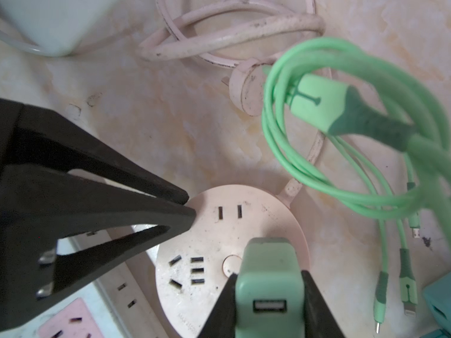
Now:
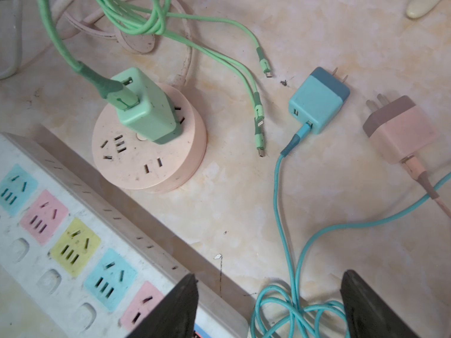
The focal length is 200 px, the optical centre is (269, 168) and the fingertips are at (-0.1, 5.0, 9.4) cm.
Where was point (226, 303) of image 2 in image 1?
out of view
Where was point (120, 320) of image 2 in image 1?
out of view
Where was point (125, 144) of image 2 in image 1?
[204, 274]
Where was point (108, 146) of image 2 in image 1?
[180, 267]
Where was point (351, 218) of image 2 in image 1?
out of view
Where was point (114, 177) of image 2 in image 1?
[179, 320]
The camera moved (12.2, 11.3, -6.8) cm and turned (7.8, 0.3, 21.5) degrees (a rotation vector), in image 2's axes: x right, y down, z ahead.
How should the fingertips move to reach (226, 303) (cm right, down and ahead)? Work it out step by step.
Same point in image 1: out of view, so can't triangulate
Estimated depth ≈ 17.2 cm
Right of the camera ≈ -3.7 cm
Down from the camera ≈ 10.9 cm
Offset = (right, down, depth) - fingertips = (-3.7, 10.9, 17.2) - (-0.1, 5.0, 9.4) = (-3.6, 5.9, 7.8) cm
Would closing now pinch that exact spot? no
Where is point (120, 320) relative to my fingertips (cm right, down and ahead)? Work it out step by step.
Same point in image 1: out of view, so can't triangulate
Estimated depth ≈ 15.4 cm
Right of the camera ≈ -11.5 cm
Down from the camera ≈ 11.0 cm
Offset = (right, down, depth) - fingertips = (-11.5, 11.0, 15.4) - (-0.1, 5.0, 9.4) = (-11.4, 6.0, 6.0) cm
Would closing now pinch that exact spot? no
